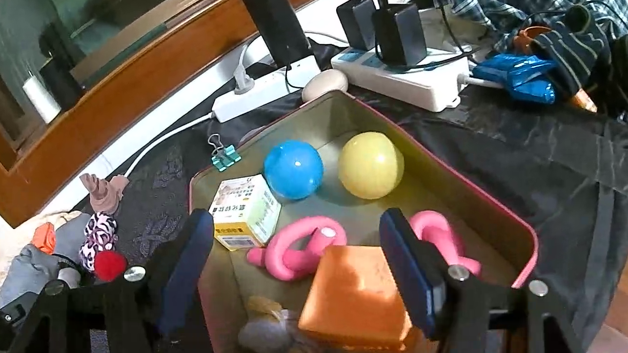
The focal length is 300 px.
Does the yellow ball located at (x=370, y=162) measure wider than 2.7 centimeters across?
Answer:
yes
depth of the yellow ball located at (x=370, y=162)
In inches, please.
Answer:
8.4 inches, roughly.
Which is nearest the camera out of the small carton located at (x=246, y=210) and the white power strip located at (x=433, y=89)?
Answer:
Looks like the small carton.
